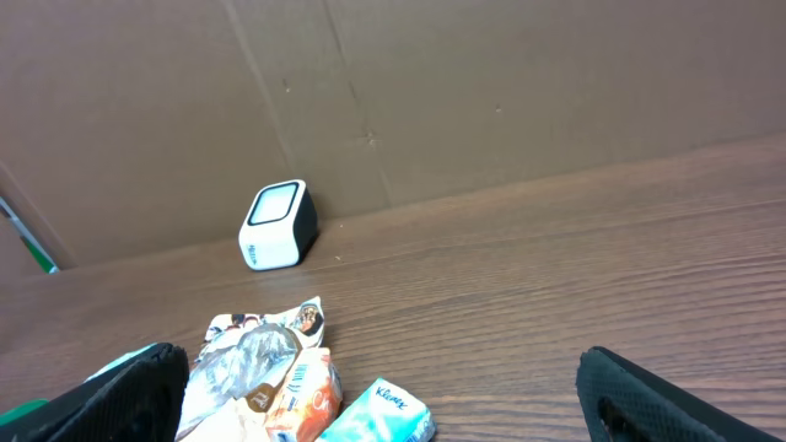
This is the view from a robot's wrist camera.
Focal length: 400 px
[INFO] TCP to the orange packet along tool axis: 12 cm
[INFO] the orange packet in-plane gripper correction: left by 6 cm; down by 16 cm
